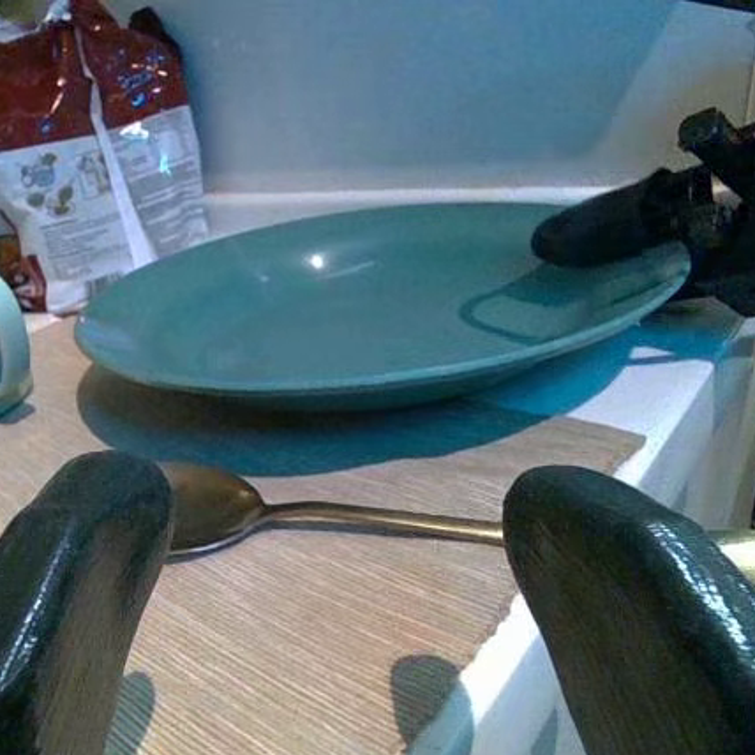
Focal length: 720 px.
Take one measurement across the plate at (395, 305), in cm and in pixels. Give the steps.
Real size ≈ 20.0 cm
Edge pixels: (83, 350), (689, 264)
Size in pixels = √((689 − 83)² + (350 − 264)²) = 612 px
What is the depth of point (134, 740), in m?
0.141
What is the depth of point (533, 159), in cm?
36.3
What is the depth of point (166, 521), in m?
0.101
